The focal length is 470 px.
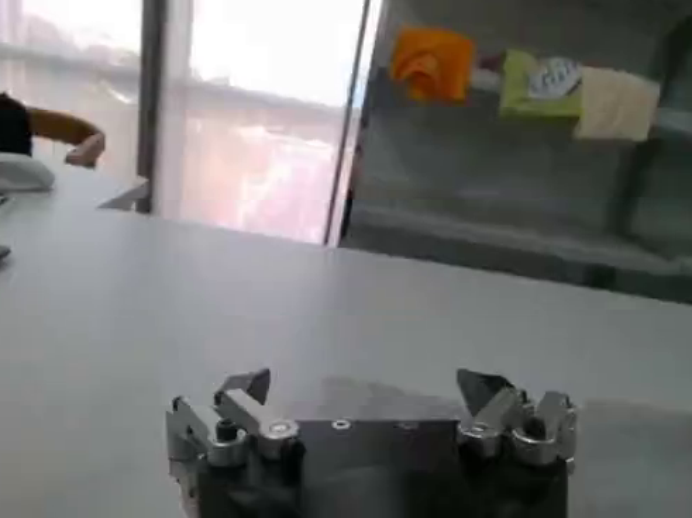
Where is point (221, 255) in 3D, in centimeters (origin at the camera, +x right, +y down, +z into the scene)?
(-13.7, -0.4, 51.0)

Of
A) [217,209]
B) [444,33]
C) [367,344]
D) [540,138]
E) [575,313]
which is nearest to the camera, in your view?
[367,344]

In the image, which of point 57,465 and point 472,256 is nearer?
point 57,465

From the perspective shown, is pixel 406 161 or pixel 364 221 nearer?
pixel 364 221

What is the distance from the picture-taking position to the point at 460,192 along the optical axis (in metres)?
1.545

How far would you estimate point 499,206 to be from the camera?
1492 millimetres

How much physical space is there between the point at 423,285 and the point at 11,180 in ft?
1.803

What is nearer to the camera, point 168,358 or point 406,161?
point 168,358

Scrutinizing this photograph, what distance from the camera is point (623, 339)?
50.2 cm

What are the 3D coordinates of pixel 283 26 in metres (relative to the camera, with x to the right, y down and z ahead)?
(-0.209, -0.784, 1.563)

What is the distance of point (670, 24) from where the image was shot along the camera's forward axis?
4.649 ft

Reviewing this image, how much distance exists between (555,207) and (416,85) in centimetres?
77.2

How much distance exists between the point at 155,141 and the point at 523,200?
1313 millimetres

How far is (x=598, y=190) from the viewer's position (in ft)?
5.087

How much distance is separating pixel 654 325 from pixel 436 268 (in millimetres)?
270

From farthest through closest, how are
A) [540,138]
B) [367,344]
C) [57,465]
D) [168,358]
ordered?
[540,138], [367,344], [168,358], [57,465]

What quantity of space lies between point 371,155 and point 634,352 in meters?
1.131

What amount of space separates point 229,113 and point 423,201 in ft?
2.626

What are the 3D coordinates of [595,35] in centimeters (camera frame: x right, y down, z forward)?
(76.4, -68.5, 143.6)

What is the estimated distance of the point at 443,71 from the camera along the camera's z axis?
104.9 centimetres

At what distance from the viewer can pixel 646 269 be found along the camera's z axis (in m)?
1.249

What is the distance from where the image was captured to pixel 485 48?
4.713ft

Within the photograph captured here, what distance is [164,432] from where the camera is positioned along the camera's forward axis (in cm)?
24.8
